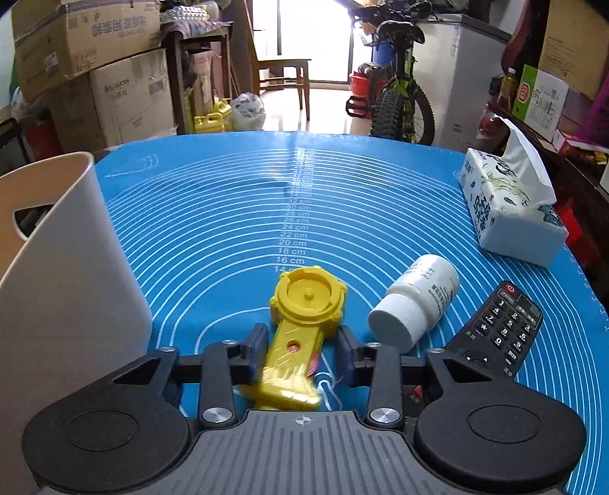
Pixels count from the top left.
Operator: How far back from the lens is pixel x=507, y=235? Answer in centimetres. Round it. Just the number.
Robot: 20
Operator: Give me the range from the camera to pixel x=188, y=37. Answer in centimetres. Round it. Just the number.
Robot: 75
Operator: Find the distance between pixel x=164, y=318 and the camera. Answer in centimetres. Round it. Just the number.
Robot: 18
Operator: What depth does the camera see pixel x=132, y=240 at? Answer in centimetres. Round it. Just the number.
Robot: 23
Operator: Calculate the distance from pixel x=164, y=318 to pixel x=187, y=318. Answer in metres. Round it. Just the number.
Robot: 0.02
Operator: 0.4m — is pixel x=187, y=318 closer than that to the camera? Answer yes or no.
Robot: Yes
